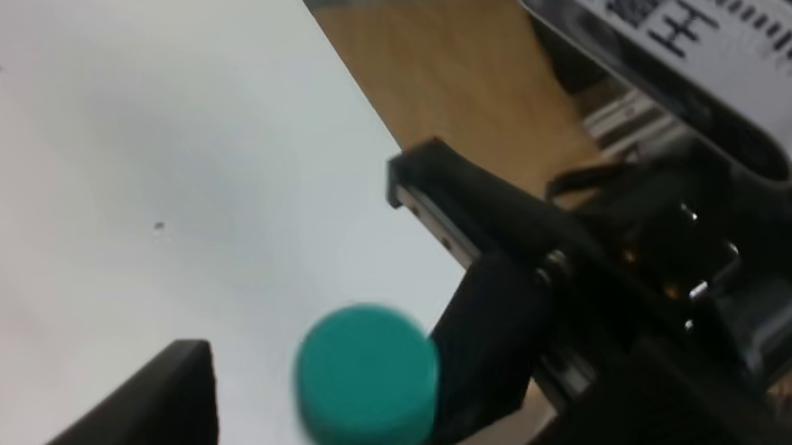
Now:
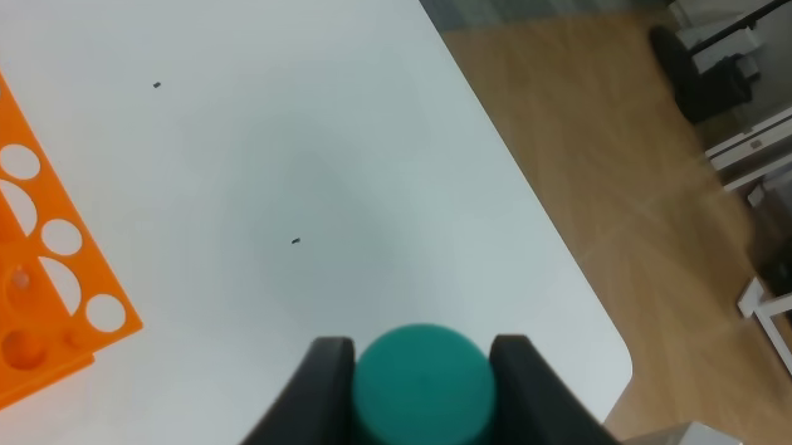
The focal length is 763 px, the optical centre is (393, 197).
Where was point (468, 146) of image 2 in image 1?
[345, 124]
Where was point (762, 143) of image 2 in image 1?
[634, 111]
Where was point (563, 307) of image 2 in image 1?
[446, 278]
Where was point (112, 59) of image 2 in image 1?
out of view
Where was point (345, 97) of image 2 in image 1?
[212, 79]
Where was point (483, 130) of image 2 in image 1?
[360, 107]
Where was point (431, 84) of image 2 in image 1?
[305, 63]
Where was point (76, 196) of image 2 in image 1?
out of view
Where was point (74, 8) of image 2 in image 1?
out of view
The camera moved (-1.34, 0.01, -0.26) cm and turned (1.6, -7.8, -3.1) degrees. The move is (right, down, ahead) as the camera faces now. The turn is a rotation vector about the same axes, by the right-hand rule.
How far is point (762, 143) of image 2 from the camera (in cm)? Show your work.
Same point in image 1: (634, 111)
Lens distortion: small
Without the rotation = (634, 111) rotated by (-1.6, 7.8, 3.1) degrees = (757, 145)
Shift in x = 757 - 762 = -5 px, too small to triangulate
Estimated depth ≈ 363.5 cm
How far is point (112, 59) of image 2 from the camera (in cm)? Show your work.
Same point in image 1: out of view, so can't triangulate
Estimated depth ≈ 42.5 cm
